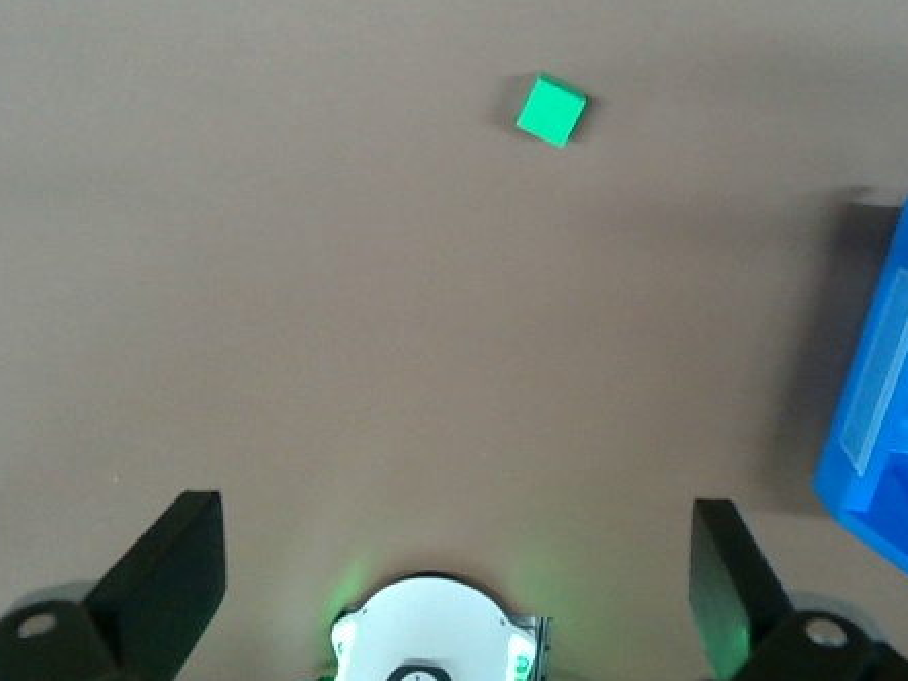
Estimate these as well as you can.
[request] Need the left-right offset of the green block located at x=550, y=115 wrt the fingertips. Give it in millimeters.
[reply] right by 38 millimeters
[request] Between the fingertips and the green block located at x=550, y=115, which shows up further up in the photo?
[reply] the green block located at x=550, y=115
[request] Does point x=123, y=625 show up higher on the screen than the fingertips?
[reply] no
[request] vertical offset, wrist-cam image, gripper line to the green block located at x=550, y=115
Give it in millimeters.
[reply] up by 119 millimeters
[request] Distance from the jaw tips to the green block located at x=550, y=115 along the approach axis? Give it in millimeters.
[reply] 385 millimeters
